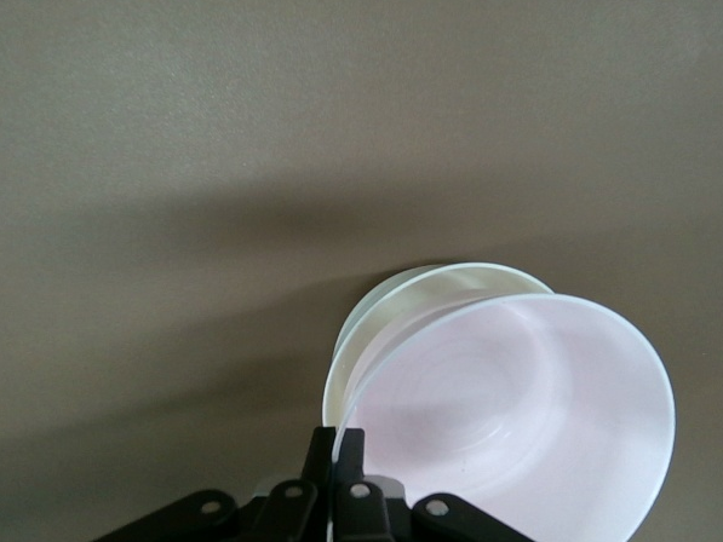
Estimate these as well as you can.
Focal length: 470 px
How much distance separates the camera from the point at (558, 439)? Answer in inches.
Approximately 7.8 inches

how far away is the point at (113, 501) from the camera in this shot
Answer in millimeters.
Approximately 226 millimeters

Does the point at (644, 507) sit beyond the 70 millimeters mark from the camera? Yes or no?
Yes

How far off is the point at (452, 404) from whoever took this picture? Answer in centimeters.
Approximately 21.0 centimeters

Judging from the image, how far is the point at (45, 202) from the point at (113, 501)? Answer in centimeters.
Approximately 14.4 centimeters

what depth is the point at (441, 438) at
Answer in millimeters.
Approximately 211 millimeters

